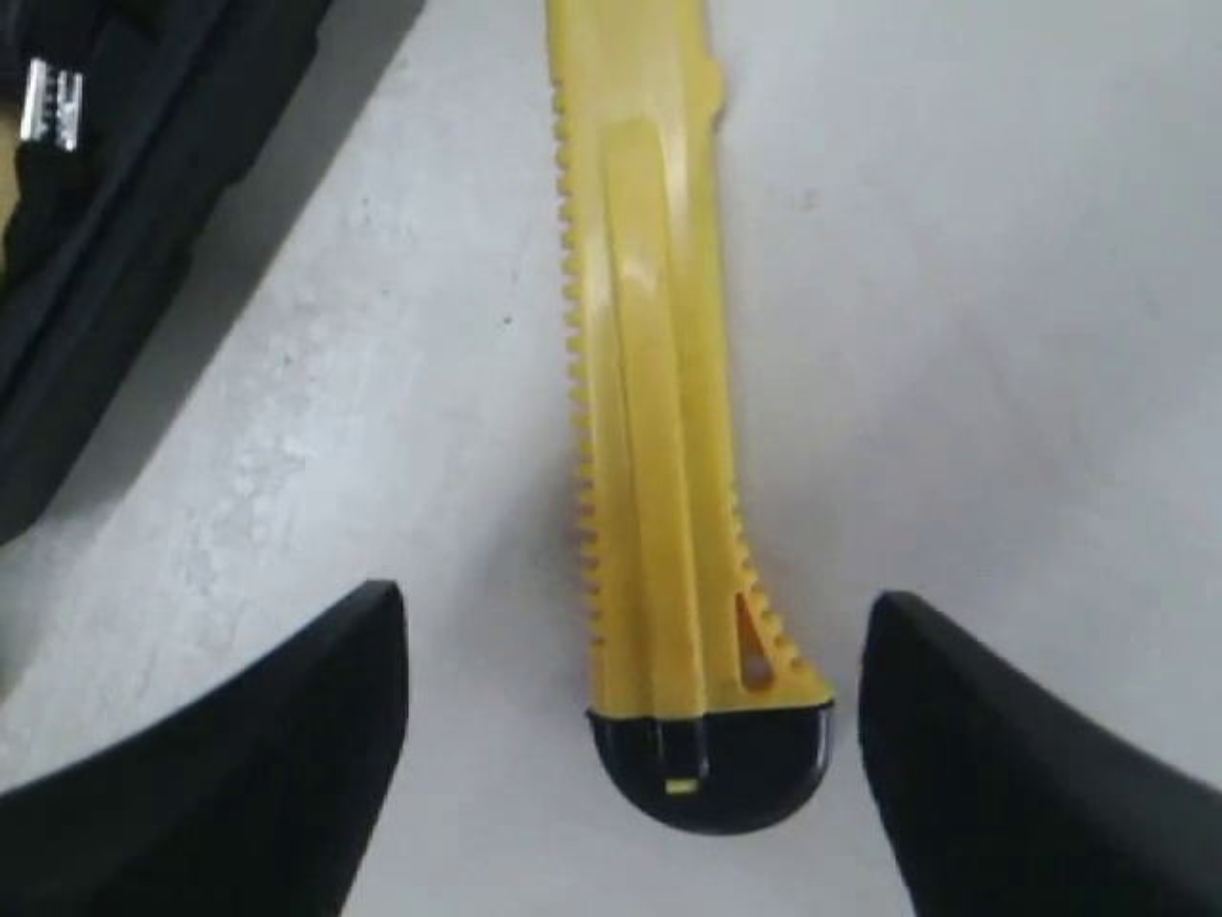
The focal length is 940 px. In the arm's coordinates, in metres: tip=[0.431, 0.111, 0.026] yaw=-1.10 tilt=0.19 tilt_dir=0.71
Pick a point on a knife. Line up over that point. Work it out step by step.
Knife: at (650, 383)
Spot straight below the gripper: (624, 621)
Error right in the picture ≈ 0.002 m
Error up in the picture ≈ 0.036 m
Picture right, in the arm's axes = (cos(yaw), sin(yaw)) = (cos(-1.10), sin(-1.10)) = (0.454, -0.891)
Picture up, in the arm's axes = (-sin(yaw), cos(yaw)) = (0.891, 0.454)
Move = error right × picture right + error up × picture up = 0.002 × (0.454, -0.891) + 0.036 × (0.891, 0.454) = (0.033, 0.015) m
New position = tip + move = (0.431, 0.111) + (0.033, 0.015) = (0.464, 0.126) m
Distance to move = √(0.033² + 0.015²) = 0.036 m
Lined up already (within 0.02 m)? 0.036 ≥ 0.02, so no
